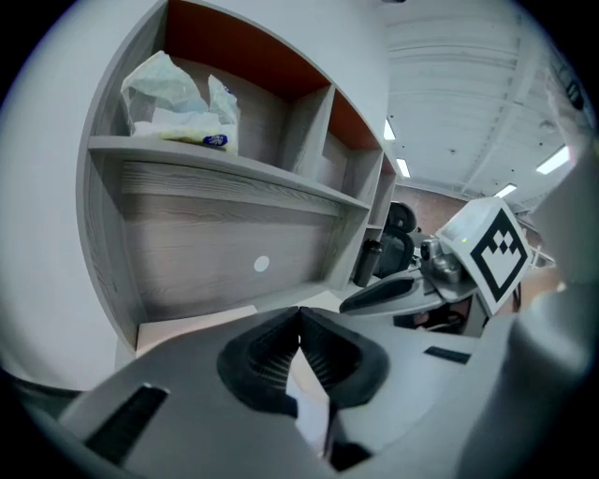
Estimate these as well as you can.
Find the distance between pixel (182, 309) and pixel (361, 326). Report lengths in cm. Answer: 38.7
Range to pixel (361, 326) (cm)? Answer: 7.1
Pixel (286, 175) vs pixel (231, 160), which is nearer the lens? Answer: pixel (231, 160)
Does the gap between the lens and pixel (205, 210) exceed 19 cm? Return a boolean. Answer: True
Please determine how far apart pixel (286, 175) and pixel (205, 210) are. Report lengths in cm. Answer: 17.7
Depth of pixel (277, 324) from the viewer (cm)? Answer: 7.9
